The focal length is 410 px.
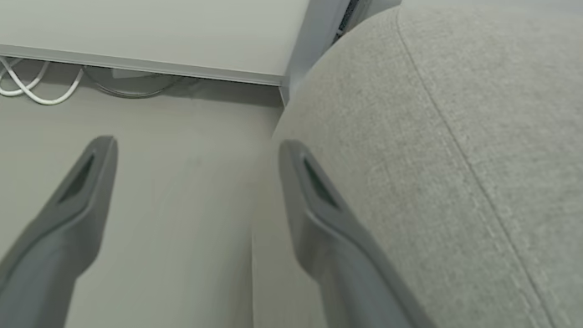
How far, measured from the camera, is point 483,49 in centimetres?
23.7

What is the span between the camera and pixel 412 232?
18.3 cm

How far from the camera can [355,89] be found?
25.4cm

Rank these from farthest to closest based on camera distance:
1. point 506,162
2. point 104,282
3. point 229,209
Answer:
point 229,209 → point 104,282 → point 506,162

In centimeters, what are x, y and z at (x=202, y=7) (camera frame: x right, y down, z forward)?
(-11.8, -21.0, 52.5)

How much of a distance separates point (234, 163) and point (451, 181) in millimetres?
444

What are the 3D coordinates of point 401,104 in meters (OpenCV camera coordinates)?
(0.055, -0.031, 0.224)

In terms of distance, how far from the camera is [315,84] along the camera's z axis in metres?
0.305

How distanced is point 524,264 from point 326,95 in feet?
0.505

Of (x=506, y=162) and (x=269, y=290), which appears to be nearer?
(x=506, y=162)

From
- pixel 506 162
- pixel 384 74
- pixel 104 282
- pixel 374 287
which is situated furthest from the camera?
pixel 104 282

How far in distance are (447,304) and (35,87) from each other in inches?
24.87

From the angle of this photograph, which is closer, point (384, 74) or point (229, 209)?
point (384, 74)

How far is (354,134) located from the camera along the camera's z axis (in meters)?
0.235

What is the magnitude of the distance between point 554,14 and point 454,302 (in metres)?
0.224

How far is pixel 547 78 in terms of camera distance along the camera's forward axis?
21.8 cm

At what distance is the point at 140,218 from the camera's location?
0.494 metres

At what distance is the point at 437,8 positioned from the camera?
283 mm

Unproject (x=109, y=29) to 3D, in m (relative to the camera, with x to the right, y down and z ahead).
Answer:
(-0.252, -0.188, 0.523)

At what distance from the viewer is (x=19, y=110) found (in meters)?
0.537

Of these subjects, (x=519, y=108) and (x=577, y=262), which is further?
(x=519, y=108)

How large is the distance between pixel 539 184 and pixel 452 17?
13.6 centimetres

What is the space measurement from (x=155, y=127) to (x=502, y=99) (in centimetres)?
49.5
